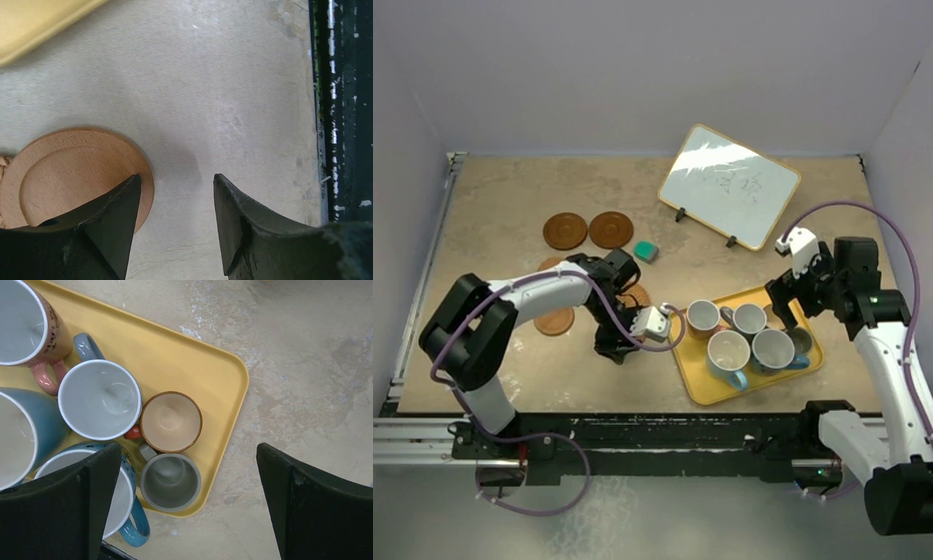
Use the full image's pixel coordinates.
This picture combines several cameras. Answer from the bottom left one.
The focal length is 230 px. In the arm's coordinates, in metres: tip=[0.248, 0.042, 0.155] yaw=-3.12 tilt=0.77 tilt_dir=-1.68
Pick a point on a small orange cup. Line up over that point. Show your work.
Small orange cup: at (171, 422)
Spot straight below the gripper: (176, 421)
Gap right in the picture ≈ -0.005 m
Gap up in the picture ≈ -0.001 m
Picture right, in the arm's axes = (cos(yaw), sin(yaw)) = (cos(-3.12), sin(-3.12)) = (-1.000, -0.022)
Picture up, in the arm's axes = (-sin(yaw), cos(yaw)) = (0.022, -1.000)
Move = gap right * picture right + gap up * picture up = -0.005 * (-1.000, -0.022) + (-0.001) * (0.022, -1.000) = (0.005, 0.001) m
Goal = tip + move = (0.248, 0.042) + (0.005, 0.001) = (0.253, 0.043) m
Distance to move = sqrt(0.005^2 + 0.001^2) = 0.005 m
Lined up already (within 0.02 m)? 0.005 < 0.02, so yes
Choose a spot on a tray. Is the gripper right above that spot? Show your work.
Tray: at (221, 367)
Spot straight below the gripper: (176, 421)
Gap right in the picture ≈ 0.059 m
Gap up in the picture ≈ 0.067 m
Picture right, in the arm's axes = (cos(yaw), sin(yaw)) = (cos(-3.12), sin(-3.12)) = (-1.000, -0.022)
Picture up, in the arm's axes = (-sin(yaw), cos(yaw)) = (0.022, -1.000)
Move = gap right * picture right + gap up * picture up = 0.059 * (-1.000, -0.022) + 0.067 * (0.022, -1.000) = (-0.058, -0.068) m
Goal = tip + move = (0.248, 0.042) + (-0.058, -0.068) = (0.190, -0.026) m
Distance to move = sqrt((-0.058)^2 + (-0.068)^2) = 0.089 m
Lined up (within 0.02 m)? 0.089 >= 0.02, so no
